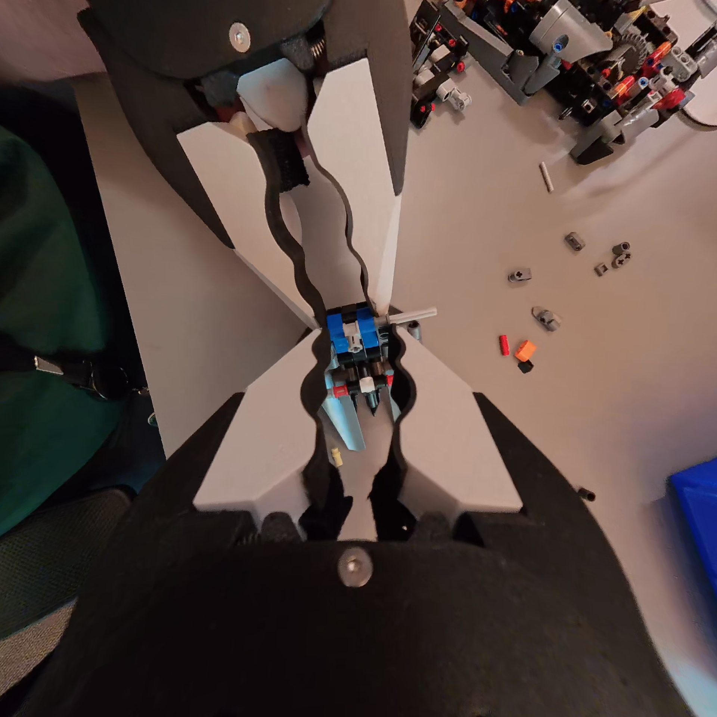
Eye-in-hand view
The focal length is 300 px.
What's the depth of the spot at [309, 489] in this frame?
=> around 7.1 cm
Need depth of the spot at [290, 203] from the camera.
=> around 16.8 cm
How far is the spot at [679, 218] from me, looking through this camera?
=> around 24.1 cm
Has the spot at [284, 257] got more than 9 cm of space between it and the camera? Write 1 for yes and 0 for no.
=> 1
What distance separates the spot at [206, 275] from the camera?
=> around 22.1 cm
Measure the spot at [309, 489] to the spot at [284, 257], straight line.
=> around 9.6 cm
